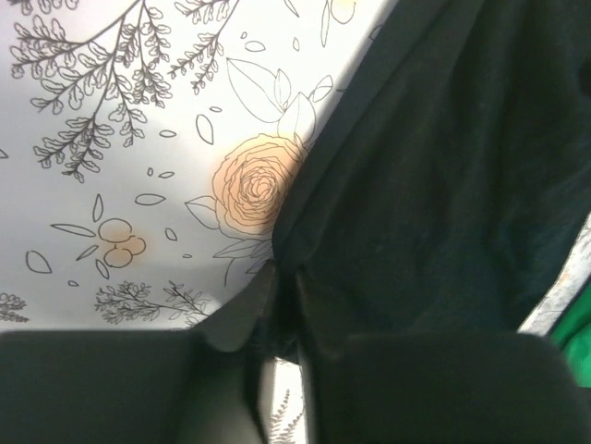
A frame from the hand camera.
nearer to lens (the surface at x=447, y=89 / the surface at x=76, y=386)	surface at x=76, y=386
depth to the surface at x=410, y=152 (mm)	152
more distant: the surface at x=127, y=171 or the surface at x=570, y=123	surface at x=570, y=123
lens-to-surface at x=511, y=220 distance (mm)	214
measured distance the surface at x=557, y=321 to the surface at x=410, y=152 (mm)	386
camera-to-surface at x=557, y=321 distance (mm)	407
Euclidean distance the surface at x=127, y=171 to the surface at x=76, y=386 (mm)	84
